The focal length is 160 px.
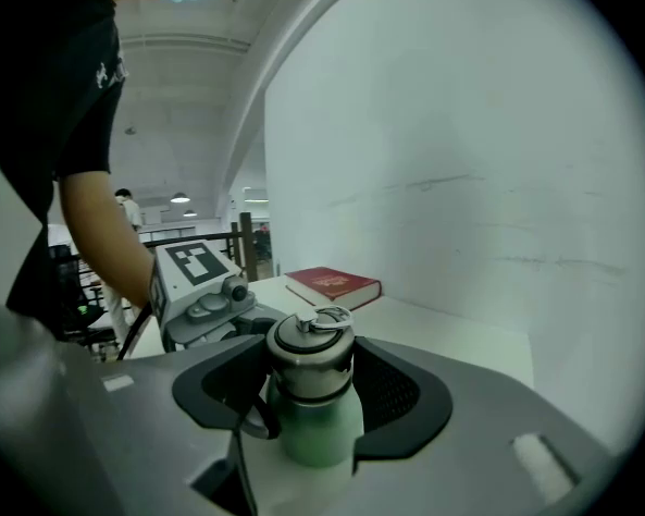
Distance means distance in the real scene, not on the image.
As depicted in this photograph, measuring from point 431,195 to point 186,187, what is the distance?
570.4 centimetres

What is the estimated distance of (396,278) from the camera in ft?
1.341

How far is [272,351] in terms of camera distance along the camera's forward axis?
79mm

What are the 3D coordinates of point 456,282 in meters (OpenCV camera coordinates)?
(0.281, 0.051, 0.292)

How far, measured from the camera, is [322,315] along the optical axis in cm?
9.8

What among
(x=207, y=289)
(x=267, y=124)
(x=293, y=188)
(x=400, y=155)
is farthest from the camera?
(x=267, y=124)

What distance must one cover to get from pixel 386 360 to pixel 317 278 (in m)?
0.439

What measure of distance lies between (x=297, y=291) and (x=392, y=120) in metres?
0.541

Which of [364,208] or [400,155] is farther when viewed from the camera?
[364,208]

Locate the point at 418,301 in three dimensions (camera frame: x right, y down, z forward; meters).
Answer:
(0.235, 0.104, 0.367)

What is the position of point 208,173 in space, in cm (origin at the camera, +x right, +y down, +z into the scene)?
(-319.4, -240.2, 373.3)

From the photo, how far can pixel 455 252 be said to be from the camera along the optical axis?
29.0 centimetres

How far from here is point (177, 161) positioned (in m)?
2.941

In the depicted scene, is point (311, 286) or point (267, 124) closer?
point (311, 286)

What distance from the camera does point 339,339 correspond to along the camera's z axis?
0.085 meters

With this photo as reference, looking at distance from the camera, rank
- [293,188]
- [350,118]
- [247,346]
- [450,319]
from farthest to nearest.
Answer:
[293,188], [350,118], [450,319], [247,346]

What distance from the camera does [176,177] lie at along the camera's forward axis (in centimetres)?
329.9

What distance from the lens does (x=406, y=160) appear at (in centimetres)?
33.6

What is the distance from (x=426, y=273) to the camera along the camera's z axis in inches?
13.54

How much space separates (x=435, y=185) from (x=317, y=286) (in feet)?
1.197

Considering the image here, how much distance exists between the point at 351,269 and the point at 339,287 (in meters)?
0.142

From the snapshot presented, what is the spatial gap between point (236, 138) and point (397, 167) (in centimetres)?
203.0

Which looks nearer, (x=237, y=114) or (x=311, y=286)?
(x=311, y=286)
